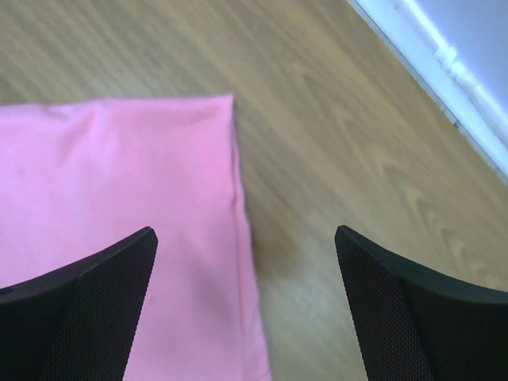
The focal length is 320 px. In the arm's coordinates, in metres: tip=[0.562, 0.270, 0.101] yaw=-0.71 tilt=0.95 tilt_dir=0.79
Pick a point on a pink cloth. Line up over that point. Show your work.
Pink cloth: at (96, 171)
Going straight down, the gripper lands at: (239, 228)
Gap right in the picture: about -0.096 m
Gap up in the picture: about 0.039 m
Picture right, in the arm's axes = (cos(yaw), sin(yaw)) = (cos(-0.71), sin(-0.71)) = (0.758, -0.652)
Picture up, in the arm's axes = (-sin(yaw), cos(yaw)) = (0.652, 0.758)
Move = gap right * picture right + gap up * picture up = -0.096 * (0.758, -0.652) + 0.039 * (0.652, 0.758) = (-0.047, 0.092) m
New position = tip + move = (0.562, 0.270) + (-0.047, 0.092) = (0.515, 0.362) m
Distance to move = sqrt((-0.047)^2 + 0.092^2) = 0.103 m
Lined up already (within 0.02 m)? 0.103 >= 0.02, so no
